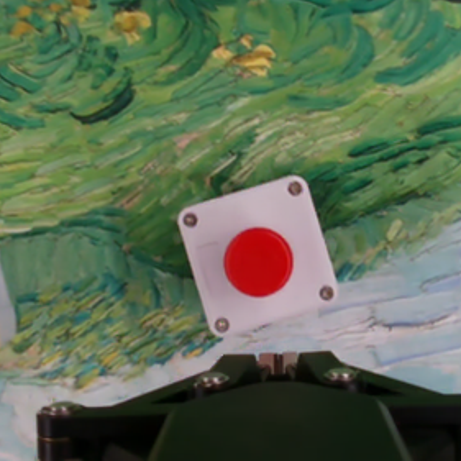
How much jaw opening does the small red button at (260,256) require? 3.4 cm
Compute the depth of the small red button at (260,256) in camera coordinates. 37.1 cm
